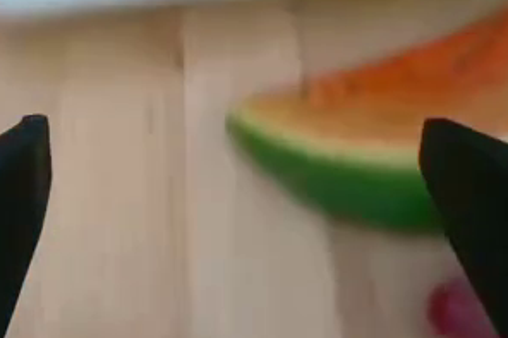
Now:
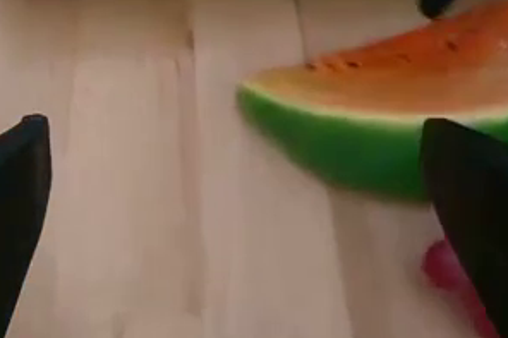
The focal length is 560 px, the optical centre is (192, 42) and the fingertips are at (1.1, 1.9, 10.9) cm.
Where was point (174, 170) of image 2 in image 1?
[160, 208]
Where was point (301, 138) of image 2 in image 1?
[293, 171]
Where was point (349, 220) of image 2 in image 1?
[348, 261]
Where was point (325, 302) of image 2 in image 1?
out of view
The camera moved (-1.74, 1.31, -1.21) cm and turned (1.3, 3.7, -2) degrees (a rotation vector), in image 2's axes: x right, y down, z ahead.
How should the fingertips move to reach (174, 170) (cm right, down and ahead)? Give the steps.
In image 1: (160, 208)
Lens distortion: small
With the camera's turn undone = (160, 208) rotated by (-1.3, -3.7, 2) degrees = (117, 221)
Disparity in x = 117 - 174 = -57 px
Pixels from centre = 117 - 192 = -75 px
Depth = (focal length * move right - pixels from centre * move ahead) / disparity = (560 * (-1.74) - (-75) * (-1.21)) / (-57) = (-974.4 - 90.75) / (-57) = -1065.15 / (-57) = 18.7 cm
Right of the camera = (x - centre x) * depth / focal length = (174 - 192) * 18.7 / 560 = -0.6 cm
Down from the camera = (y - centre y) * depth / focal length = (170 - 42) * 18.7 / 560 = 4.3 cm
Offset = (right, down, depth) - fingertips = (-0.6, 4.3, 18.7) - (1.1, 1.9, 10.9) = (-1.7, 2.4, 7.8) cm
Is that point where the fingertips would close? no
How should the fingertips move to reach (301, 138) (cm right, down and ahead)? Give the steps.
In image 1: (293, 171)
Lens distortion: small
With the camera's turn undone = (293, 171) rotated by (-1.3, -3.7, 2) degrees = (252, 186)
Disparity in x = 252 - 301 = -49 px
Pixels from centre = 252 - 192 = 60 px
Depth = (focal length * move right - pixels from centre * move ahead) / disparity = (560 * (-1.74) - 60 * (-1.21)) / (-49) = (-974.4 - (-72.6)) / (-49) = -901.8 / (-49) = 18.4 cm
Right of the camera = (x - centre x) * depth / focal length = (301 - 192) * 18.4 / 560 = 3.6 cm
Down from the camera = (y - centre y) * depth / focal length = (138 - 42) * 18.4 / 560 = 3.2 cm
Offset = (right, down, depth) - fingertips = (3.6, 3.2, 18.4) - (1.1, 1.9, 10.9) = (2.5, 1.3, 7.5) cm
Is that point where the fingertips would close? no
